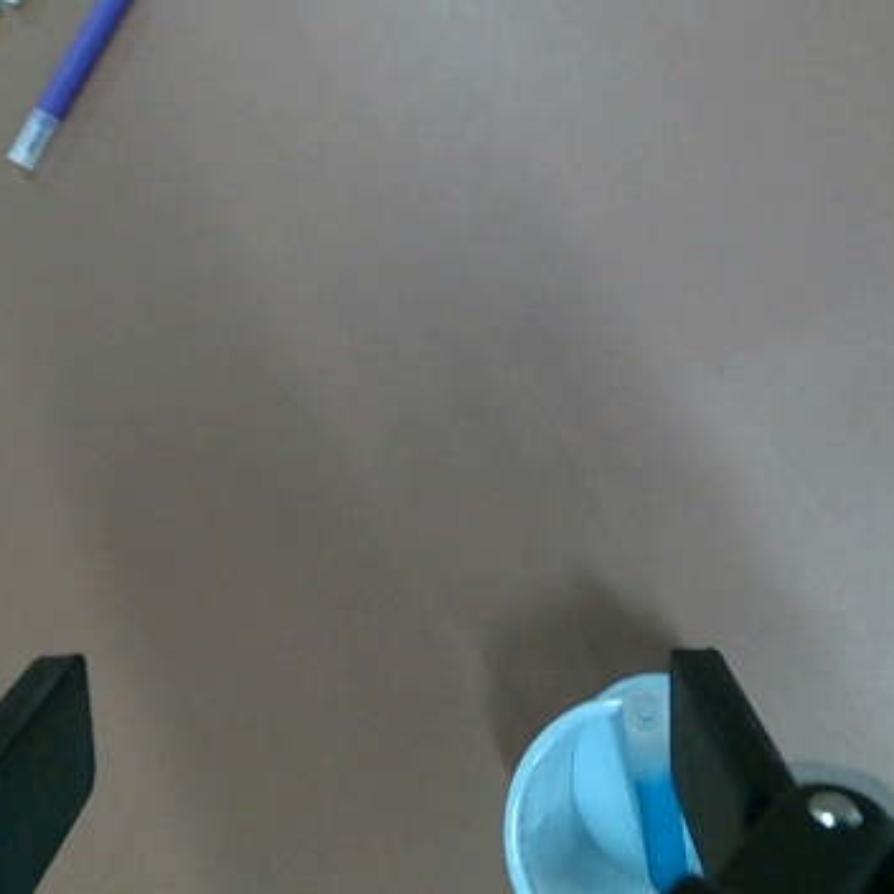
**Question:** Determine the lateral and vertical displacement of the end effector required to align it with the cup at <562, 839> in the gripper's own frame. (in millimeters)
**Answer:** 57 right, 163 down

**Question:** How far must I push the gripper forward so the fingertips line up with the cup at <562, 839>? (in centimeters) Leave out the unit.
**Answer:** 18.6

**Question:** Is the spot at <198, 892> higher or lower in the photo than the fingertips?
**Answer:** lower

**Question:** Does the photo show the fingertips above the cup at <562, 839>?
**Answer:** yes

